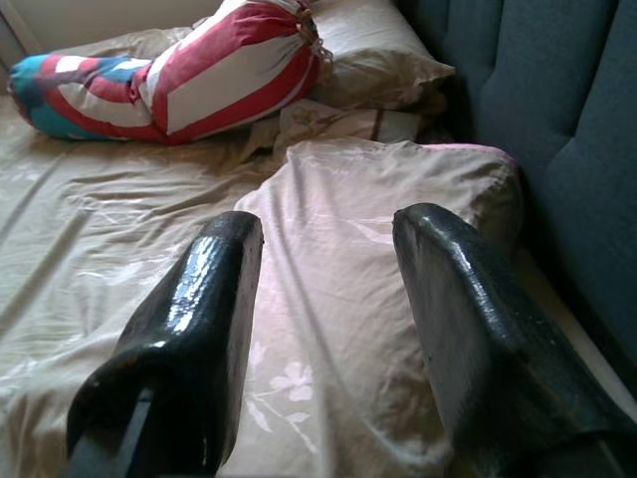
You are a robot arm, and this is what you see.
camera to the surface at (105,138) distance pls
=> 91 centimetres
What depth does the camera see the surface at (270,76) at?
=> 65 centimetres
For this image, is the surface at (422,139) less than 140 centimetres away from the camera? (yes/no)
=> yes
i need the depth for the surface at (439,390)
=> 8 centimetres
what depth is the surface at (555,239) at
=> 46 centimetres
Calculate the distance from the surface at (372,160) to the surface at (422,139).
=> 23 centimetres
